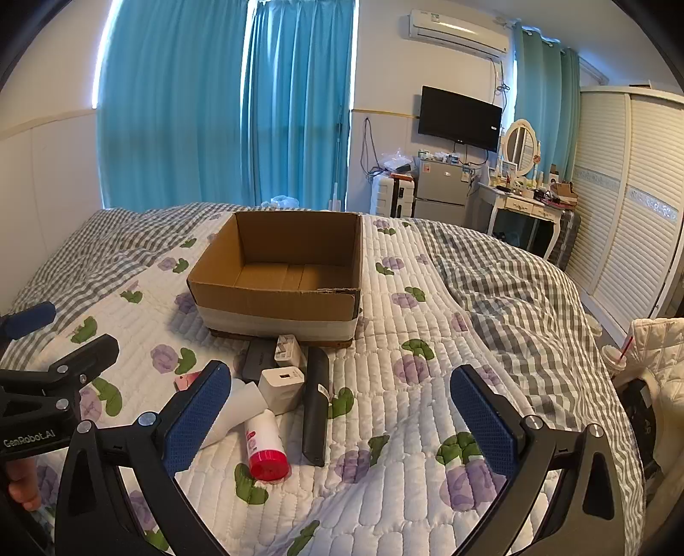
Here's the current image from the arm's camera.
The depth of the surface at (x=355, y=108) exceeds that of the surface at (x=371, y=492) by 169.6 cm.
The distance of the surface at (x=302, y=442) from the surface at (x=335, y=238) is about 32.9 cm.
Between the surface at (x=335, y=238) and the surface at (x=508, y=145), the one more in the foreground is the surface at (x=335, y=238).
